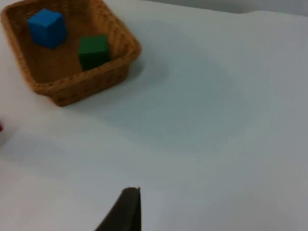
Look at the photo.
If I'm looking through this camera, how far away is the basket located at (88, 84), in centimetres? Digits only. 52.1
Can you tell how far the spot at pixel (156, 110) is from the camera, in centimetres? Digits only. 52.4
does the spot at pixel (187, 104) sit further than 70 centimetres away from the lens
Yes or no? no
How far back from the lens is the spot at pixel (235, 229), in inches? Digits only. 15.2
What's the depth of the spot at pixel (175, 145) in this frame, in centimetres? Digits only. 47.6
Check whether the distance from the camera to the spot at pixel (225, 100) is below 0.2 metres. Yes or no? no
